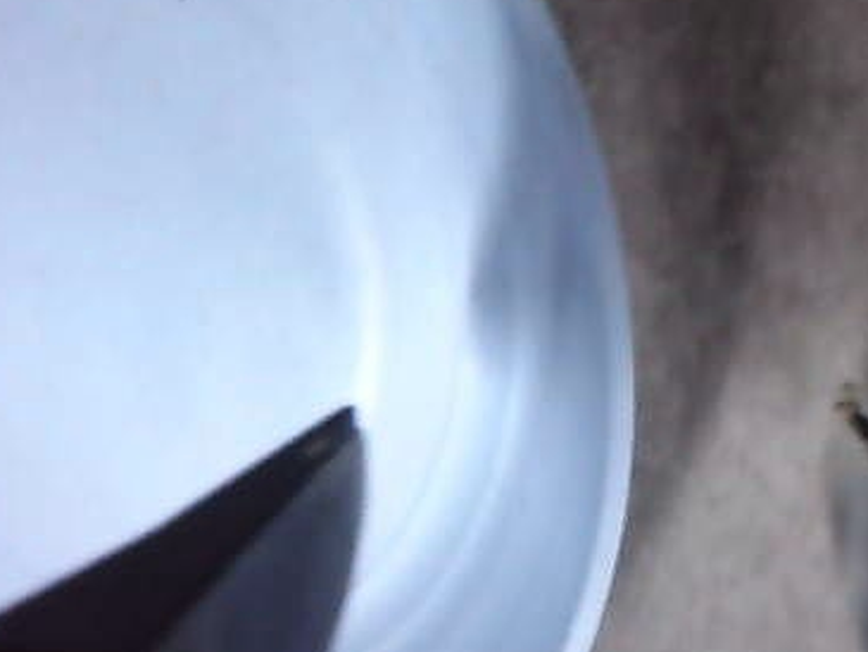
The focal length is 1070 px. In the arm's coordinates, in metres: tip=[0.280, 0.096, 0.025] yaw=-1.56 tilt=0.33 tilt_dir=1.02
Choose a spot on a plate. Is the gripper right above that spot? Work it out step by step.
Plate: at (127, 136)
Spot straight below the gripper: (604, 422)
Gap right in the picture: about -0.075 m
Gap up in the picture: about 0.033 m
Picture right, in the arm's axes = (cos(yaw), sin(yaw)) = (cos(-1.56), sin(-1.56)) = (0.011, -1.000)
Picture up, in the arm's axes = (-sin(yaw), cos(yaw)) = (1.000, 0.011)
Move = gap right * picture right + gap up * picture up = -0.075 * (0.011, -1.000) + 0.033 * (1.000, 0.011) = (0.032, 0.075) m
Goal = tip + move = (0.280, 0.096) + (0.032, 0.075) = (0.312, 0.171) m
Length of the move = sqrt(0.032^2 + 0.075^2) = 0.082 m
Lined up (within 0.02 m)? 0.082 >= 0.02, so no
